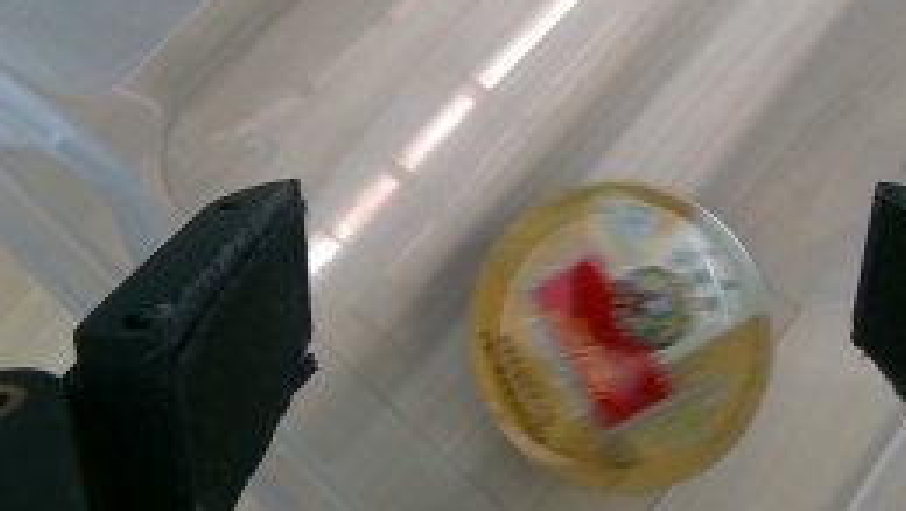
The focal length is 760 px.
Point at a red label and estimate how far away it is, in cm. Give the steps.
Location: (617, 372)
Opposite edges: (562, 275), (640, 412)
Apparent span = √((640 − 562)² + (412 − 275)²) = 158 px
Real span ≈ 3.6 cm
Depth = focal length × real span ÷ apparent span = 760 × 3.6 ÷ 158 = 17.3 cm
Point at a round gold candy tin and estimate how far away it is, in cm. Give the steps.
Location: (617, 309)
Opposite edges: (620, 183), (620, 488)
Apparent span = 488 − 183 = 305 px
Real span ≈ 7.2 cm
Depth = focal length × real span ÷ apparent span = 760 × 7.2 ÷ 305 = 17.9 cm
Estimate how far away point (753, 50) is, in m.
0.230
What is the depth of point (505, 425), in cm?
17.6
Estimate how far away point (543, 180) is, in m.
0.219
